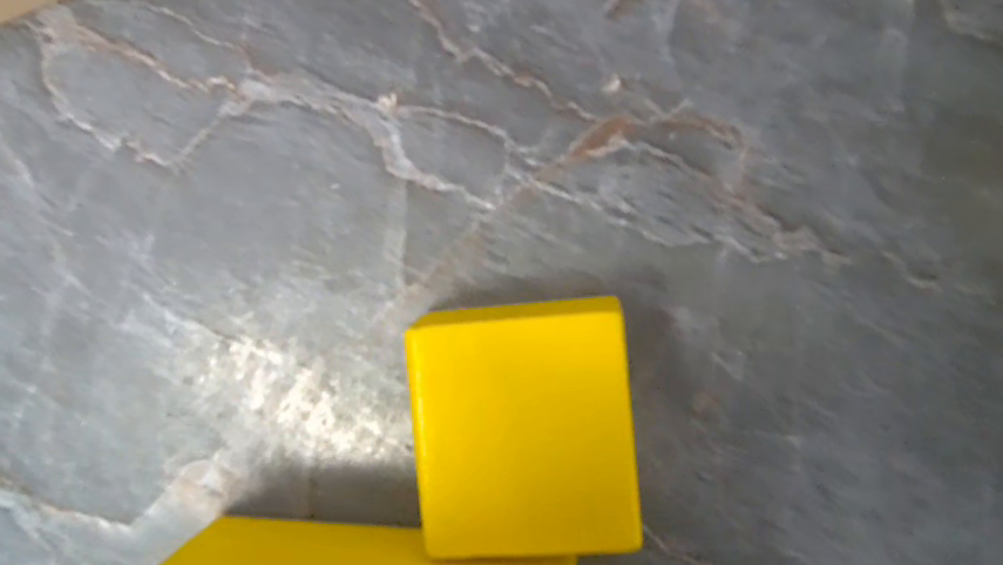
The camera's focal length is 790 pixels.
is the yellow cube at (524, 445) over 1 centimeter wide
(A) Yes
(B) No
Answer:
(A) Yes
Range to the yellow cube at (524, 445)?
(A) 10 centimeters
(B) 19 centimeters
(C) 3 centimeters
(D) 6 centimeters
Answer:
(A) 10 centimeters
